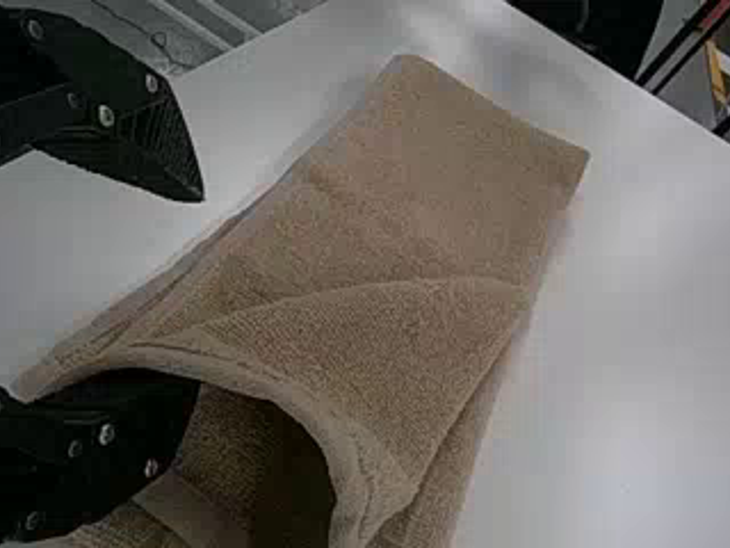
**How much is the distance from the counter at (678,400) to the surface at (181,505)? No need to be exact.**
Looks like 31 centimetres.

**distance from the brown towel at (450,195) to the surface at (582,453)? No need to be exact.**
The distance is about 18 centimetres.

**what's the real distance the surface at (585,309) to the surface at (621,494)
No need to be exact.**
~12 centimetres

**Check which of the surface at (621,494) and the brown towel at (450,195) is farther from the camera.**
The brown towel at (450,195) is the more distant one.

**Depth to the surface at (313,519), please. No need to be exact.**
About 20 centimetres.

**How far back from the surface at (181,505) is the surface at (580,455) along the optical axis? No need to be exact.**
Around 8 centimetres deeper.

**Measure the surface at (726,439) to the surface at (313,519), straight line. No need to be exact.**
28 centimetres

